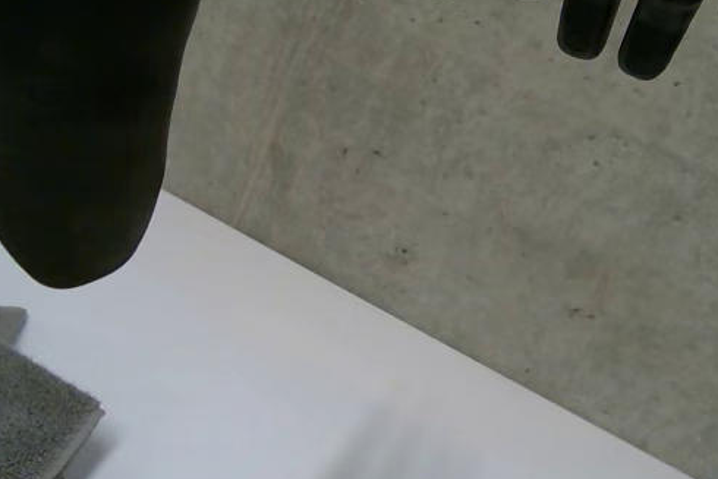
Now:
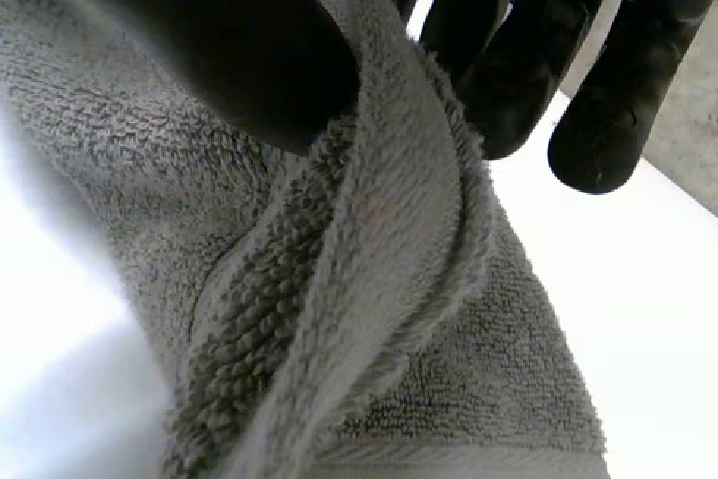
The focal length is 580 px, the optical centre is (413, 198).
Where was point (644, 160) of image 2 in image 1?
[354, 298]
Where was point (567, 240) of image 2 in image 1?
[256, 426]
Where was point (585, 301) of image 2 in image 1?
out of view
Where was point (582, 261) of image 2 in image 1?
[271, 443]
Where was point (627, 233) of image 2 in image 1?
[325, 391]
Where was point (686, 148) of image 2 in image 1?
[386, 279]
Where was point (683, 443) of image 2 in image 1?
out of view
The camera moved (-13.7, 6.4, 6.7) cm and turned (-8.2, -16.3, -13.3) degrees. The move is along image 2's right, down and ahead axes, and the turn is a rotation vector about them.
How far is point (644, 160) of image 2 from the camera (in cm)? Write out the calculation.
In image 1: (354, 298)
Lens distortion: small
Corrected for the turn = (354, 298) rotated by (8.2, 16.3, 13.3) degrees = (507, 218)
Shift in x = 507 - 644 = -137 px
Pixels from centre = 507 - 413 = 94 px
Depth = (focal length * move right - pixels from centre * move ahead) / shift = (580 * (-13.7) - 94 * 6.7) / (-137) = (-7946 - 629.8) / (-137) = -8575.8 / (-137) = 62.6 cm
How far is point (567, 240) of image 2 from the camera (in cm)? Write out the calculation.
In image 1: (256, 426)
Lens distortion: small
Corrected for the turn = (256, 426) rotated by (8.2, 16.3, 13.3) degrees = (392, 307)
Shift in x = 392 - 567 = -175 px
Pixels from centre = 392 - 413 = -21 px
Depth = (focal length * move right - pixels from centre * move ahead) / shift = (580 * (-13.7) - (-21) * 6.7) / (-175) = (-7946 - (-140.7)) / (-175) = -7805.3 / (-175) = 44.6 cm
